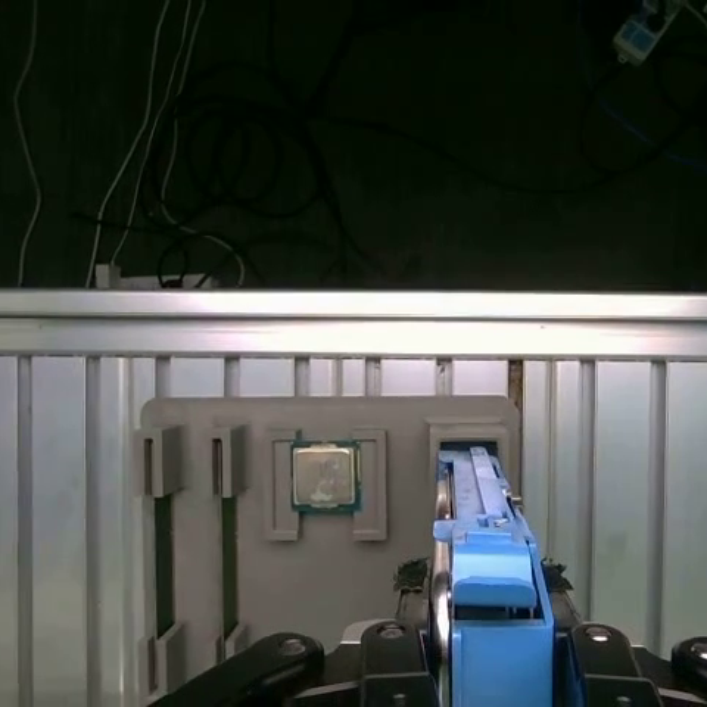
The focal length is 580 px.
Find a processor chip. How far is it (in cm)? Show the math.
Location: (324, 470)
Edges: (325, 442), (325, 510)
Span in pixels = 510 - 442 = 68 px
Real span: about 3.6 cm
Distance from the camera = focal length * real span / span in pixels = 580 * 3.6 / 68 = 30.7 cm
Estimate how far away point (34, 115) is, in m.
1.192
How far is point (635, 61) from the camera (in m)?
1.124
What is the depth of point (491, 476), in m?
0.196
